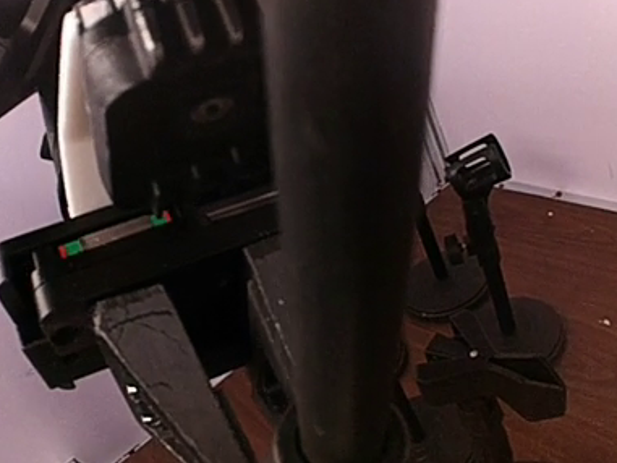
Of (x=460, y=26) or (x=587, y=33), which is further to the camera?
(x=460, y=26)

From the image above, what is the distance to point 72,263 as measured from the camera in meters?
0.128

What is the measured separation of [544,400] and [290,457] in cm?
21.1

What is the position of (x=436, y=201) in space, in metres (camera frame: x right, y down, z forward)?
(0.196, -0.045, 0.826)

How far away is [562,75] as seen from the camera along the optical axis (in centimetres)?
61.1

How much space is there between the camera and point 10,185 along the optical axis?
562 mm

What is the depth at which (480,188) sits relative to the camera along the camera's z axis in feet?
1.395

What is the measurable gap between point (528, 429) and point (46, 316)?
17.60 inches

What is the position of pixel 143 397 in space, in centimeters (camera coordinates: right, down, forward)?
(-3.8, 3.8, 11.9)

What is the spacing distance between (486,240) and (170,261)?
0.378 metres

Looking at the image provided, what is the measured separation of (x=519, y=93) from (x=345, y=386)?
71.8 cm

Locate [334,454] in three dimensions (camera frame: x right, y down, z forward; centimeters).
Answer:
(0.3, 2.8, 6.5)

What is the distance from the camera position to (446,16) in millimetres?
705

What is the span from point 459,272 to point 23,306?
575mm

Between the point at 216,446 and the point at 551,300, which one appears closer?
the point at 216,446

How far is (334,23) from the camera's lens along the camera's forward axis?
0.033 m

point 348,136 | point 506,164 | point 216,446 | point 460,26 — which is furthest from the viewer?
point 460,26

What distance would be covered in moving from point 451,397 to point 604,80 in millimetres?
477

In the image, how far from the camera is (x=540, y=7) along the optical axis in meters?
0.576

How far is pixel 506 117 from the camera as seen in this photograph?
734 millimetres

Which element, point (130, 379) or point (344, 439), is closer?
point (344, 439)

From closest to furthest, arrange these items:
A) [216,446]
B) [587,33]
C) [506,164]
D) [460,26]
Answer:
1. [216,446]
2. [506,164]
3. [587,33]
4. [460,26]

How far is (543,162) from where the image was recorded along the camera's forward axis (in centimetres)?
72.6
